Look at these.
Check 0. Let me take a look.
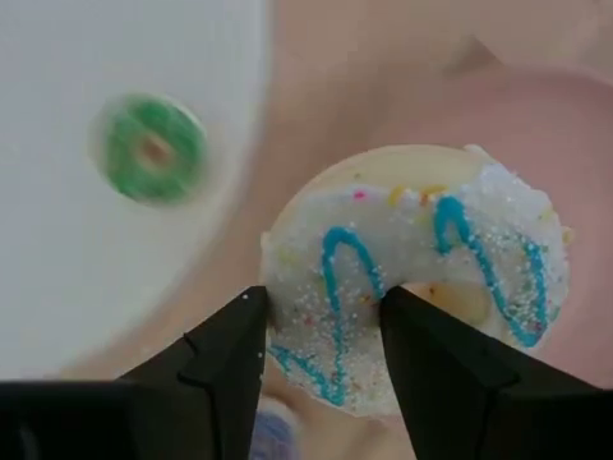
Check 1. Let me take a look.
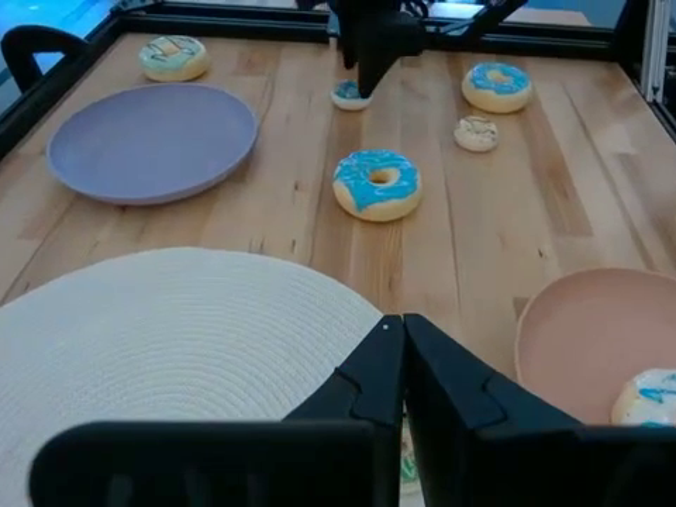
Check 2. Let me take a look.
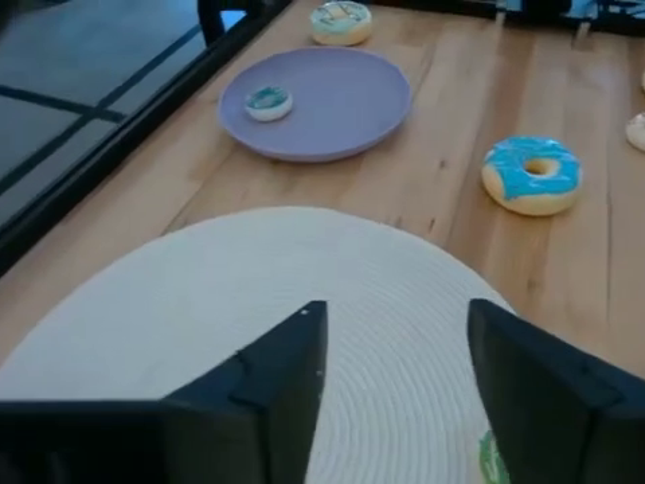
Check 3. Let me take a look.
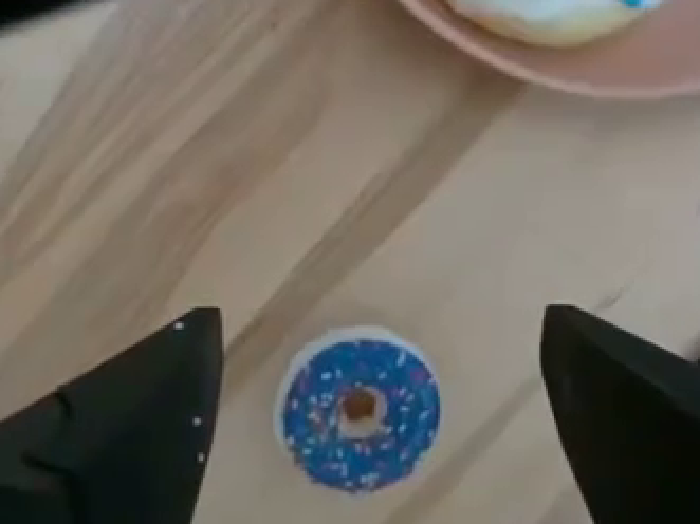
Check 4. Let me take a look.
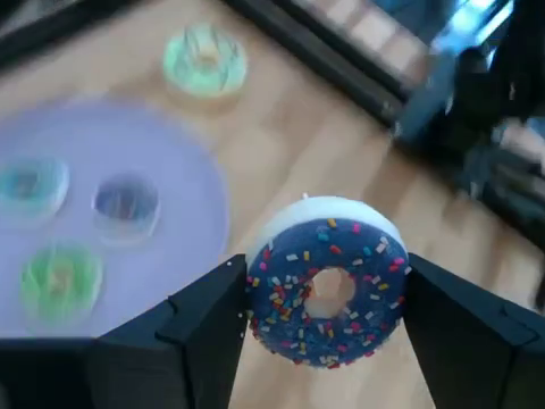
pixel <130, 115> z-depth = 306 mm.
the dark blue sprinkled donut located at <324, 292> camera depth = 98 mm.
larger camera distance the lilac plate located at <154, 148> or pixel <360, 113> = Pixel <360, 113>.
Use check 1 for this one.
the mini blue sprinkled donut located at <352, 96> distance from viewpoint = 533 mm.
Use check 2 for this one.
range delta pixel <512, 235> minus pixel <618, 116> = -87 mm.
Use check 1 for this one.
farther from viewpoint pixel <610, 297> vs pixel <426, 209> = Pixel <426, 209>.
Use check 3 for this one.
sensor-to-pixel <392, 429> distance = 206 mm.
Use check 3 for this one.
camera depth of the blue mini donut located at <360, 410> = 203 mm.
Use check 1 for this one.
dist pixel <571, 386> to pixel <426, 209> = 199 mm.
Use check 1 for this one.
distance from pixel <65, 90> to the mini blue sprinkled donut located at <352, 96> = 346 mm.
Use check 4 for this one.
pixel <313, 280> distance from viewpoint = 97 mm.
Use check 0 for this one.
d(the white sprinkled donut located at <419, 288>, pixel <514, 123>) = 139 mm.
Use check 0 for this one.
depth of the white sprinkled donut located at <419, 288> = 99 mm.
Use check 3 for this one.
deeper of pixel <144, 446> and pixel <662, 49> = Pixel <662, 49>.
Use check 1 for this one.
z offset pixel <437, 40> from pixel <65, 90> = 90 mm.
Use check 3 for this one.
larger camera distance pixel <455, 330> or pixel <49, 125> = Pixel <455, 330>.
